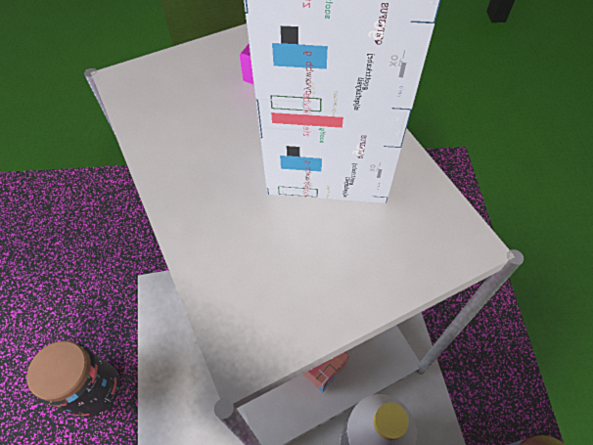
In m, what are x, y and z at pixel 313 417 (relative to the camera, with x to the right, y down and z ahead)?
(0.022, 0.244, 0.582)

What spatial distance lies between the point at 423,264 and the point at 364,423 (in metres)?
0.196

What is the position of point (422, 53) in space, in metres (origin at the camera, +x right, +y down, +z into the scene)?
(0.067, -0.090, 0.246)

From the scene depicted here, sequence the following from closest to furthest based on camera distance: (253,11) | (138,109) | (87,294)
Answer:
(253,11) < (138,109) < (87,294)

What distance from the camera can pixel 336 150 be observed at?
0.320 metres

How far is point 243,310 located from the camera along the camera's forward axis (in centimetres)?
32.4

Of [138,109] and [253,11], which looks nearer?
[253,11]

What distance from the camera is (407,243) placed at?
0.350 metres

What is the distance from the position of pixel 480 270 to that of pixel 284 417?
0.355 metres

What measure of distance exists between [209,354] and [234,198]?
0.126 metres

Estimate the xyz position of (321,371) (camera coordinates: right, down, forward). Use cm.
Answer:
(3.1, 18.3, 57.1)

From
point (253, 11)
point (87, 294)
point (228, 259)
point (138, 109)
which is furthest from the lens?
point (87, 294)

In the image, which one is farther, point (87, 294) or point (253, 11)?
point (87, 294)

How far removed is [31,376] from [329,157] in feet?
1.414

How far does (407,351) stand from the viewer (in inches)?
24.52

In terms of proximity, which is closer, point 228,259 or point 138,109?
point 228,259

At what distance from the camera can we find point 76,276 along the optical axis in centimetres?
70.8

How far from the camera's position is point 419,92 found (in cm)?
203.5

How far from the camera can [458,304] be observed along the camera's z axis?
2.213ft

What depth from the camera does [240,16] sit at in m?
1.574

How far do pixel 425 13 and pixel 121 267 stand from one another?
61.4 cm

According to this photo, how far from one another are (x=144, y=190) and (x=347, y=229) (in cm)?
16.8

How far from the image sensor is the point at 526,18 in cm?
229.8
